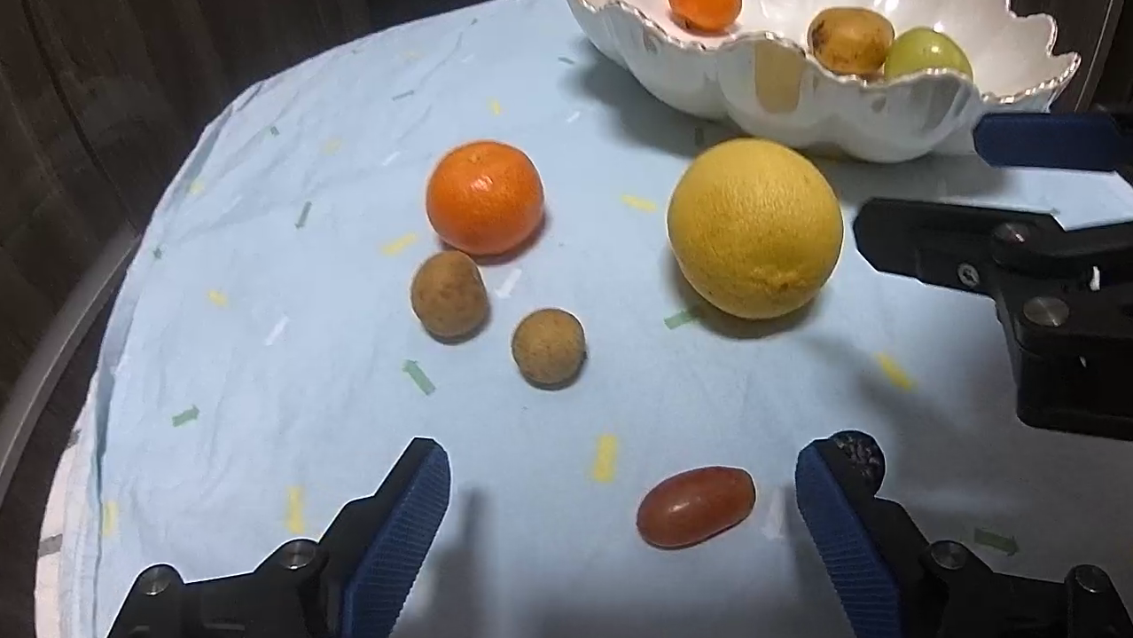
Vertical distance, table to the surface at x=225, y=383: 0 mm
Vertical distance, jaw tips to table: 17 mm
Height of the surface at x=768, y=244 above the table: 37 mm
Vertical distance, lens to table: 139 mm
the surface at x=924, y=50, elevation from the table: 51 mm
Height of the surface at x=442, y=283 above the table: 18 mm
